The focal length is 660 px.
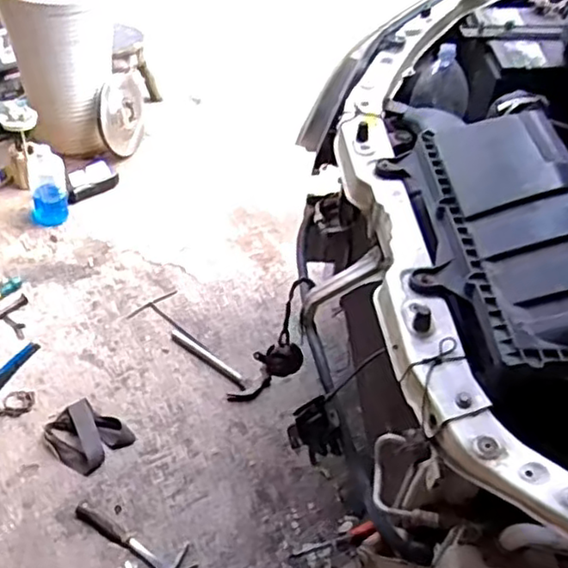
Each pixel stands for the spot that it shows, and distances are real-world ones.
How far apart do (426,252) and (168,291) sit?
1221mm

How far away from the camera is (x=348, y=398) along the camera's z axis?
159.0 cm

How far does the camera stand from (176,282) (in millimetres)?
2102

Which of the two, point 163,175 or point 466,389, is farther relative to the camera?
point 163,175

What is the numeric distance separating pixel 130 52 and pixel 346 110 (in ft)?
5.11

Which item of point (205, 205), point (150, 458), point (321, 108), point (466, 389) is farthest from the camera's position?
point (205, 205)

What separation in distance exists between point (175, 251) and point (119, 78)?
72.5 cm

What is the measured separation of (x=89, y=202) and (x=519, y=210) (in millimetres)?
1684

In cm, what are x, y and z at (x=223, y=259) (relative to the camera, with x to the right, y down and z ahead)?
(-20.4, -7.9, 219.9)

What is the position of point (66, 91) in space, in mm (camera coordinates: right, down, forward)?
(-735, -645, 2253)

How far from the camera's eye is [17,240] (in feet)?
6.96

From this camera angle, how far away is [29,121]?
7.291 feet

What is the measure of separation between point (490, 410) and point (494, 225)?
0.878 ft

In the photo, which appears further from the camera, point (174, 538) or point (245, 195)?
point (245, 195)

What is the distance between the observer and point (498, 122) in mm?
1092

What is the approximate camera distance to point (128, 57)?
257.1 centimetres

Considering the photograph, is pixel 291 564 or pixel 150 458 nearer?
pixel 291 564

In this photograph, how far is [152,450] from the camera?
1651 millimetres

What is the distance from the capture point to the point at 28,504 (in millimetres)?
1516

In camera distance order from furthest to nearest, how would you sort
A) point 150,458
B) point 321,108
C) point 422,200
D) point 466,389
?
point 150,458
point 321,108
point 422,200
point 466,389

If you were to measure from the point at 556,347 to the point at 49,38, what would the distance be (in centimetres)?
193.7

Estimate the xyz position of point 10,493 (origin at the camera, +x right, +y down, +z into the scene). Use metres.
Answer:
(-0.674, 0.514, 1.531)

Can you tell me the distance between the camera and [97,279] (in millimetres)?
2068
